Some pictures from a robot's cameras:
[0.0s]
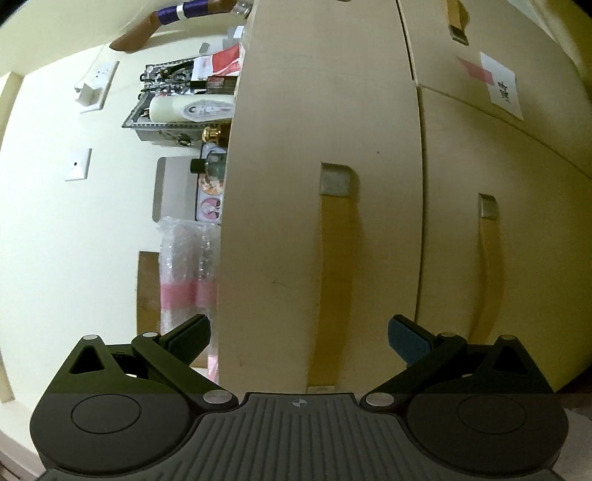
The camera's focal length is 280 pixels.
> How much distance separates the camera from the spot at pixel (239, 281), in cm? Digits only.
18.8
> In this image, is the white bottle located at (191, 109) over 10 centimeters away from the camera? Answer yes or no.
yes
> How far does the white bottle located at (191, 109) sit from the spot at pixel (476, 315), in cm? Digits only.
38.6
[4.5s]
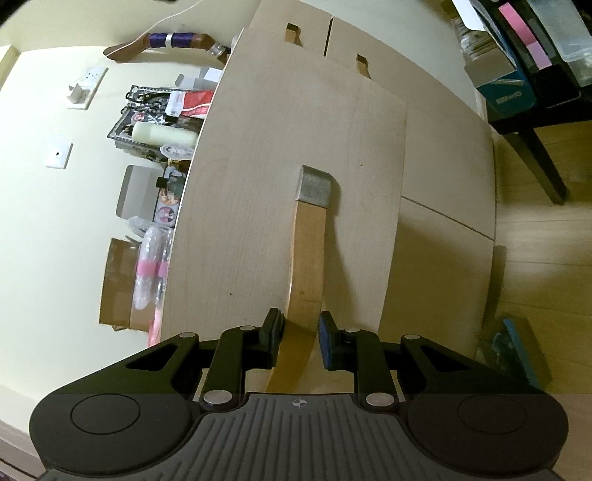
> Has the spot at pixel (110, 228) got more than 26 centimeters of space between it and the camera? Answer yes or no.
yes
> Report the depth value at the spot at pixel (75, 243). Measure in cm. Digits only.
59.7
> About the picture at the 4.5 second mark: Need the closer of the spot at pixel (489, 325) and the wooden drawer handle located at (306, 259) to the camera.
wooden drawer handle located at (306, 259)
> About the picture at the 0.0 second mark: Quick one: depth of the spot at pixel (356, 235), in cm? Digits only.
19.8
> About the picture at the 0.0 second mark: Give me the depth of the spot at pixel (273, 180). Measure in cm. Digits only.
18.9
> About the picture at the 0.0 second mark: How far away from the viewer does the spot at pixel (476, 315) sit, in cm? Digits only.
22.3
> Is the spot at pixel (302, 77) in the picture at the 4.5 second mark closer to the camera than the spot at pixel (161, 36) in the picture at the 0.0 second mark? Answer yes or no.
yes
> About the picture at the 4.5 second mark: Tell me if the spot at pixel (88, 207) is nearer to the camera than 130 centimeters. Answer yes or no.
yes
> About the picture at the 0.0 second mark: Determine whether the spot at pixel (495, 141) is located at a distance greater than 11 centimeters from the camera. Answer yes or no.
yes
